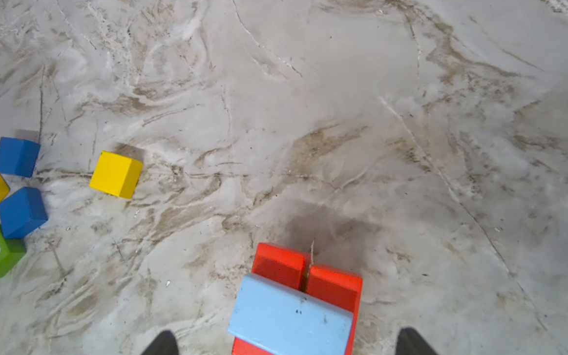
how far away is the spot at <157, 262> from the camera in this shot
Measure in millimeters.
Roughly 259 millimeters.
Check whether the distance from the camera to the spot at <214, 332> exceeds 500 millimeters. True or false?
False.
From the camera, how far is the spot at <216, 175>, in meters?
Roughly 0.260 meters.
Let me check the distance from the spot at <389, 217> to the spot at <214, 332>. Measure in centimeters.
Roughly 14.4 centimeters.
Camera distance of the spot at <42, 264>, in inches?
Roughly 11.1 inches.
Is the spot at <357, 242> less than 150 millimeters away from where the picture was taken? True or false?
False.
